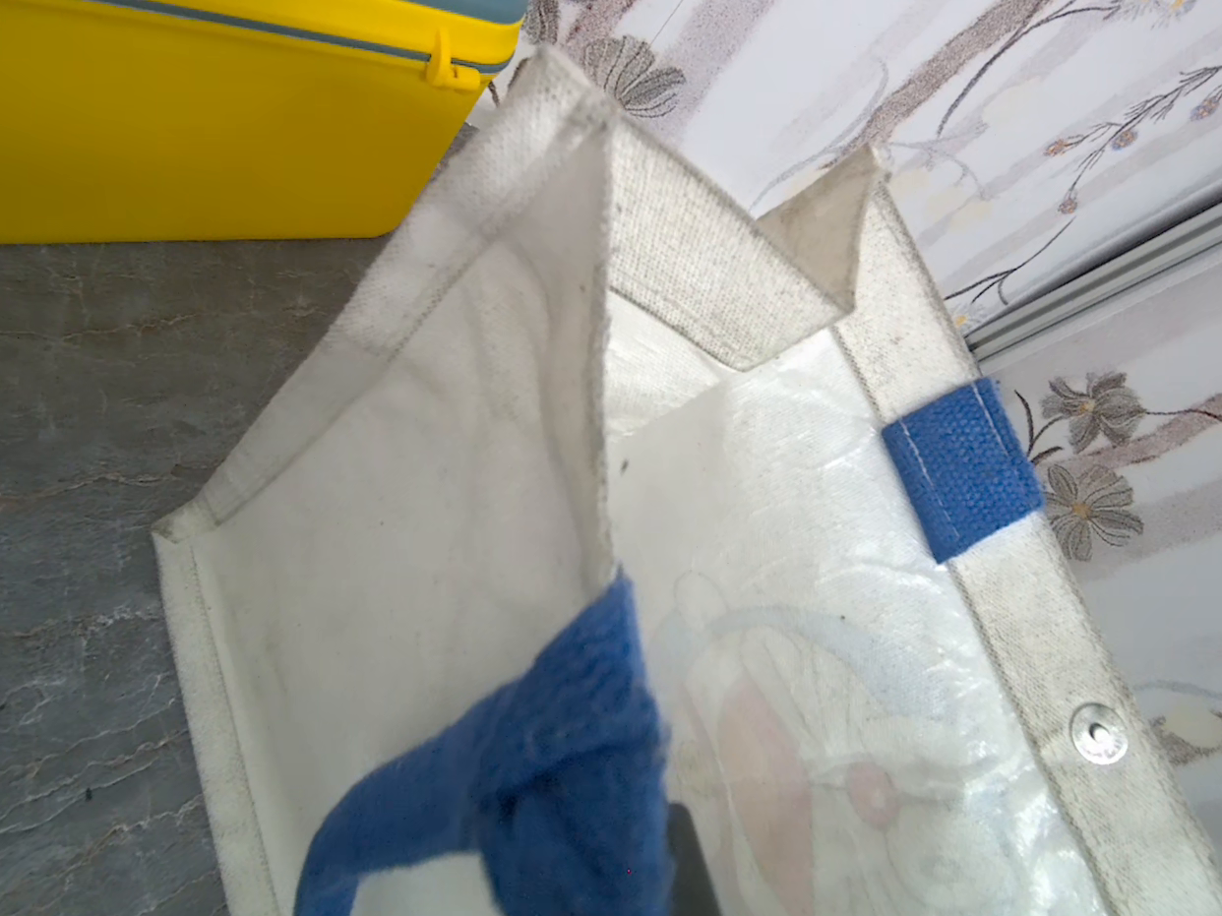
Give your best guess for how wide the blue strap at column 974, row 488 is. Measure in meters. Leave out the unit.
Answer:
0.034
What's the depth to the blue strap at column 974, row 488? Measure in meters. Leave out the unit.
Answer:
0.193
